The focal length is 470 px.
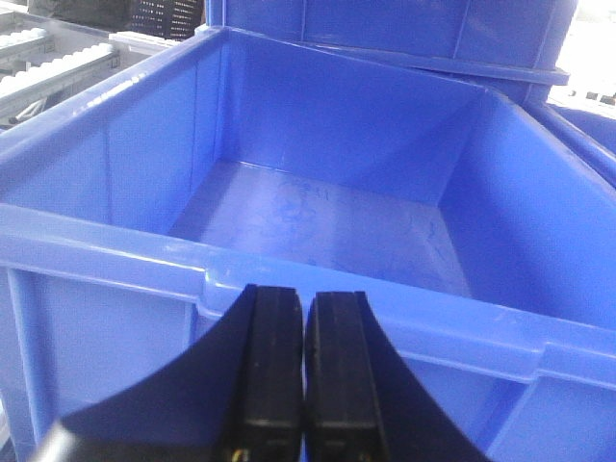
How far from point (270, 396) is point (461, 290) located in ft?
1.466

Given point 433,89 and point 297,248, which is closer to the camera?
point 297,248

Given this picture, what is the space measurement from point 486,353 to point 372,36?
0.509 meters

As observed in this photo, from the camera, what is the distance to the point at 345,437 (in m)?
0.071

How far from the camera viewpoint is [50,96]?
852 millimetres

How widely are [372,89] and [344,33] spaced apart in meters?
0.082

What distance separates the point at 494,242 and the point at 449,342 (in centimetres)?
32.4

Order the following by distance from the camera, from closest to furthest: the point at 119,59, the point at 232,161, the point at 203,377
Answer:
the point at 203,377
the point at 232,161
the point at 119,59

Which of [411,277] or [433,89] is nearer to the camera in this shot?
[411,277]

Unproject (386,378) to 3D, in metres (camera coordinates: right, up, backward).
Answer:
(0.016, -0.030, -0.083)

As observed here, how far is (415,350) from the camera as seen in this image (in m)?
0.172

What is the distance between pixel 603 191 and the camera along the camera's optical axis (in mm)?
318

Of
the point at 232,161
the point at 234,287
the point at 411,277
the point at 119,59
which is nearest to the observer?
the point at 234,287

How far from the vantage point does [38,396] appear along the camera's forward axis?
0.713 feet

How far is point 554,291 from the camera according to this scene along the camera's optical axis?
345 millimetres

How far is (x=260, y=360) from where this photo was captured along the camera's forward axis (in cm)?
8.6

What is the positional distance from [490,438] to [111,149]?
0.262 metres

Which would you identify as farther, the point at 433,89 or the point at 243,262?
the point at 433,89

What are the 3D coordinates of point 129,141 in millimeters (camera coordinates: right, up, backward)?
(-116, 47, -332)

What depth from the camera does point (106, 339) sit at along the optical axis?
0.650ft

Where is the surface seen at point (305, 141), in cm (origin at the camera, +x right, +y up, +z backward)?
(1.2, 8.9, -63.0)

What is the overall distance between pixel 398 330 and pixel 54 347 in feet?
0.478

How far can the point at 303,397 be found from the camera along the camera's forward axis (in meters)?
0.081
